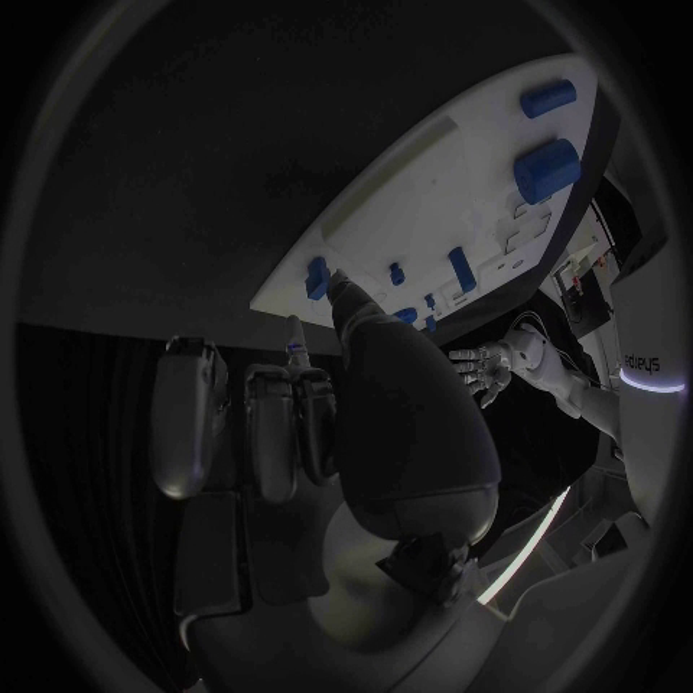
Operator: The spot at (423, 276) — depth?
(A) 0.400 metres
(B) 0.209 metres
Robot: B
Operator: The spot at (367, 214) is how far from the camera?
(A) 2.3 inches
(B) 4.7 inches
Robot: B
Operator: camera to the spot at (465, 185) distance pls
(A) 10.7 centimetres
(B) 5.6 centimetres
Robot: A
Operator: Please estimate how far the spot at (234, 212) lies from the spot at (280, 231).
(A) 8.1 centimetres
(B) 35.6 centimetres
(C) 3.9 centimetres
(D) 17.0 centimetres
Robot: C
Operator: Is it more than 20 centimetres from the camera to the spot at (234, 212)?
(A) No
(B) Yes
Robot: A
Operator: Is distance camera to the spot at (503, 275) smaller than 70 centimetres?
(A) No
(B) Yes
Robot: B
